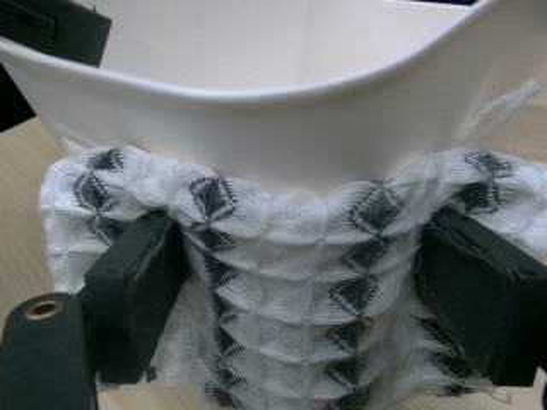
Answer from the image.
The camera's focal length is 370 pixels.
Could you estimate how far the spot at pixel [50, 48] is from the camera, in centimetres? 15 centimetres
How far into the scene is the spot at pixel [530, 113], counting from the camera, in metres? 0.30 metres
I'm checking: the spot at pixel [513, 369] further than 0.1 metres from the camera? nope
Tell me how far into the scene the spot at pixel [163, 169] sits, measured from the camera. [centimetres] 8 centimetres
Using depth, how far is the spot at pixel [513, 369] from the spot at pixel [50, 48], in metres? 0.18 metres
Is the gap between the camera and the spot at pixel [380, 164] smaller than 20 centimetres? yep
